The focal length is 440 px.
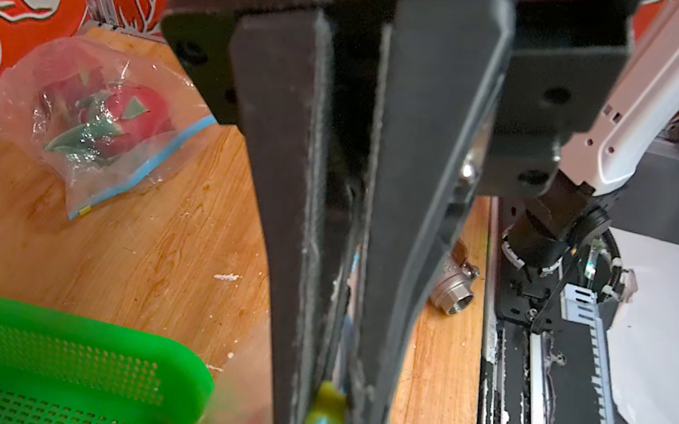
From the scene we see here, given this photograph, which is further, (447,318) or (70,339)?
(447,318)

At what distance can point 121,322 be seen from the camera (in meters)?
0.448

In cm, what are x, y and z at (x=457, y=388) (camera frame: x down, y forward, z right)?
(17.2, 46.5, 11.9)

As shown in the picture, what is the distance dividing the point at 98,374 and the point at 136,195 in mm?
242

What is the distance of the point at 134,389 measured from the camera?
0.381 meters

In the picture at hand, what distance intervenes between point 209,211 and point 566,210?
1.325 feet

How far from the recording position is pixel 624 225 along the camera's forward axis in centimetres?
64.7

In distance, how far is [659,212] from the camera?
671 mm

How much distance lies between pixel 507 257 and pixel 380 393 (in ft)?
1.706

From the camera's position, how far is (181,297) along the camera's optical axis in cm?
47.6

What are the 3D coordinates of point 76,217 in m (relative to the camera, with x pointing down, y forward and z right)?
(0.007, 0.518, -0.327)

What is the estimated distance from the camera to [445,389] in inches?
18.23

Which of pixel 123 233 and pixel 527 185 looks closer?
pixel 527 185

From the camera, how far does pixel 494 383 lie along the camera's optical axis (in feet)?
1.574

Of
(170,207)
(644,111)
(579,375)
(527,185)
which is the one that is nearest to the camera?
(527,185)

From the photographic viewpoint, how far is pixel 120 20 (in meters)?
0.831

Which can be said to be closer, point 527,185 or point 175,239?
point 527,185

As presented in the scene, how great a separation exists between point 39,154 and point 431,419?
497mm

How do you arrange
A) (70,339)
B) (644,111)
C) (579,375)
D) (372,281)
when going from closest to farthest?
(372,281)
(70,339)
(644,111)
(579,375)

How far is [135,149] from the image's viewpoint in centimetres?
51.3

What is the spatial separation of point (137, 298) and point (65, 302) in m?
0.076

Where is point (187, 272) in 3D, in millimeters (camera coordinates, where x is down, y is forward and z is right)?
(66, 497, -178)

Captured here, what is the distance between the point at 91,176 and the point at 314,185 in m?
0.480
